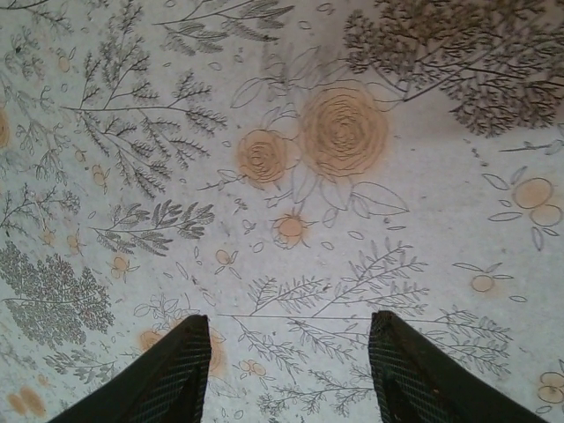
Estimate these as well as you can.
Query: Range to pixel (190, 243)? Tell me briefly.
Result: About 0.205 m from the camera.
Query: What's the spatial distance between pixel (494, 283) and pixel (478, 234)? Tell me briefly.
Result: About 0.023 m, straight-line.
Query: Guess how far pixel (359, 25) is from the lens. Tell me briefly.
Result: Pixel (359, 25) sits about 0.134 m away.
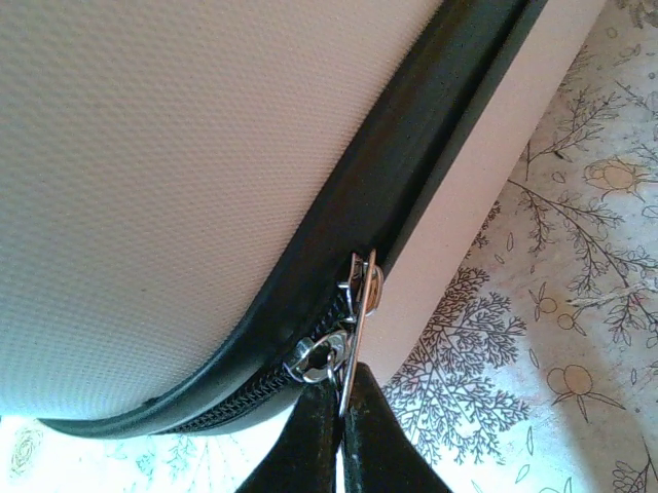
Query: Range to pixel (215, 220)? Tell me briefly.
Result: About 0.072 m from the camera.
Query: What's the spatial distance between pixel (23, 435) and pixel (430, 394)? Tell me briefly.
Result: About 0.263 m, straight-line.
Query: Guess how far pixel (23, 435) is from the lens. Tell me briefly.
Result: Pixel (23, 435) sits about 0.256 m away.
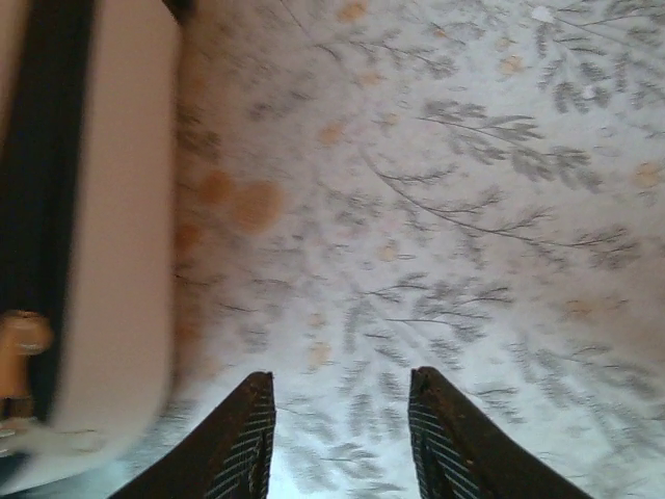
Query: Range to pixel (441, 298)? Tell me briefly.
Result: About 0.208 m from the camera.
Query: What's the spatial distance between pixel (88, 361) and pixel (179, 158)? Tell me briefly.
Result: About 0.182 m, straight-line.
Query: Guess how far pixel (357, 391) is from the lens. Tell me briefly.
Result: Pixel (357, 391) sits about 0.207 m away.
